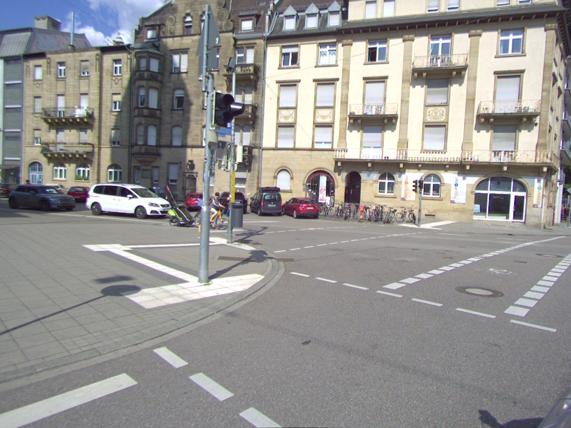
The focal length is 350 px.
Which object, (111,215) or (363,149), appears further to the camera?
(363,149)

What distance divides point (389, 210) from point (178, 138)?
2280 cm

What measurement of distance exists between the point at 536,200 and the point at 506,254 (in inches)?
762

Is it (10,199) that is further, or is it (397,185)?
(397,185)

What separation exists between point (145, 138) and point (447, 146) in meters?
28.2

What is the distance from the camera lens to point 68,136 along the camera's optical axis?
3986cm

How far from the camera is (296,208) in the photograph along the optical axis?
83.4ft

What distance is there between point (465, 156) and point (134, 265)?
26.5m

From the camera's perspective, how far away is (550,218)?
2870 centimetres

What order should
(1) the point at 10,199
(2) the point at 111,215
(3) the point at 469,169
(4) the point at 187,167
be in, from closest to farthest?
(2) the point at 111,215, (1) the point at 10,199, (3) the point at 469,169, (4) the point at 187,167

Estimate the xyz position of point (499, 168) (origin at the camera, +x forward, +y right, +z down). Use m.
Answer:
(26.65, 16.46, -3.35)

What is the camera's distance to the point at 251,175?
33.3 m

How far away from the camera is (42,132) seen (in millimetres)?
41646

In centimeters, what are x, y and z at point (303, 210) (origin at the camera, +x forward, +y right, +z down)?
(2501, 128, -22)

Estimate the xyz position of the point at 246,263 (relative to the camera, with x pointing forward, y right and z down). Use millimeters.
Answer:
(8183, -895, 1103)

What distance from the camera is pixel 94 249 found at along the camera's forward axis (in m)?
8.63

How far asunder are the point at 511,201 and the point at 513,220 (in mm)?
4023

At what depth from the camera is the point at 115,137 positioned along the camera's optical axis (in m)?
38.5

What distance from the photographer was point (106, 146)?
127 feet

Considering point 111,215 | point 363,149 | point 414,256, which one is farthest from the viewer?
point 363,149

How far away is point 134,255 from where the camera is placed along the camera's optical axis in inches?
327

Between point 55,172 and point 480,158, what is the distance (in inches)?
1718
